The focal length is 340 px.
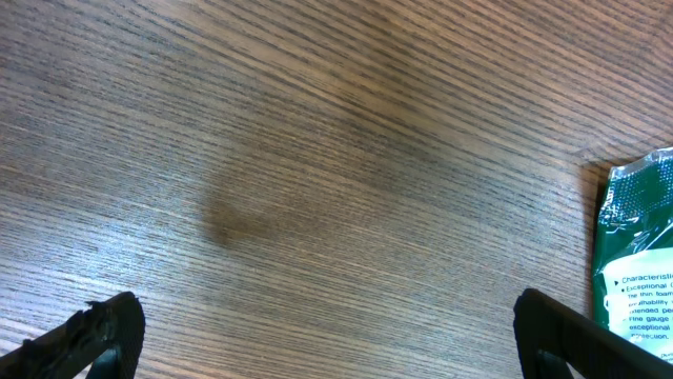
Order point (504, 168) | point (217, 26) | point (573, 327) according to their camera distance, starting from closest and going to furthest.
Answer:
point (573, 327), point (217, 26), point (504, 168)

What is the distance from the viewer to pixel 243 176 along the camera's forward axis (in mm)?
119

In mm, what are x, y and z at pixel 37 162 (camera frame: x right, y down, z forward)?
(-101, -9, 113)

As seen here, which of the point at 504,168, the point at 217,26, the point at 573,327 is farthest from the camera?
the point at 504,168

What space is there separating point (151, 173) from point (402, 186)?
87mm

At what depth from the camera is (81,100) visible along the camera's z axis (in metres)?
0.108

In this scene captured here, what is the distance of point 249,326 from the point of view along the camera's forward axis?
13.9cm

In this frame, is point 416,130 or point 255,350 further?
point 255,350

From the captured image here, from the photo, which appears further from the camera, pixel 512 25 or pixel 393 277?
pixel 393 277

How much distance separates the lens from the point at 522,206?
0.129 m

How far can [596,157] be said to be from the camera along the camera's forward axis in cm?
12.5

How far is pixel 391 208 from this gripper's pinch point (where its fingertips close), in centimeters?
4.6

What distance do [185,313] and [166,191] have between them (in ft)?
0.169

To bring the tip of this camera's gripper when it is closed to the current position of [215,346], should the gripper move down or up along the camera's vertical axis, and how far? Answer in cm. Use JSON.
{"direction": "down", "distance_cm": 3.2}

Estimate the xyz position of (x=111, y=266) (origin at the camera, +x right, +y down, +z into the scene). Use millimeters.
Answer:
(-85, 29, 127)

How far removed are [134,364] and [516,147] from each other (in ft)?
0.440

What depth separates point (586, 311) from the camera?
148mm

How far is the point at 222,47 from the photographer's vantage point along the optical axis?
10.5 cm

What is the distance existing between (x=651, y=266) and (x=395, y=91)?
13.3 centimetres

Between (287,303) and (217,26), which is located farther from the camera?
(287,303)

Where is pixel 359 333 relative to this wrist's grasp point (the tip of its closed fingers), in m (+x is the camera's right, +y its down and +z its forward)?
(0.010, 0.027, 0.048)

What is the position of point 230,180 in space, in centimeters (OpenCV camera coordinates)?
(-3.7, -0.3, 11.9)

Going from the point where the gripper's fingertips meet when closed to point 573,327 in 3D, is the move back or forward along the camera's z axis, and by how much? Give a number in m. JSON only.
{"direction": "back", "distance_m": 0.023}

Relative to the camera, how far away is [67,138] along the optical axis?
4.37 inches

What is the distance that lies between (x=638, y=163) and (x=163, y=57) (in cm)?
17.1

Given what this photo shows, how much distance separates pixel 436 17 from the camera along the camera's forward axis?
0.348 ft

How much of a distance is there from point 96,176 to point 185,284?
1.97 inches
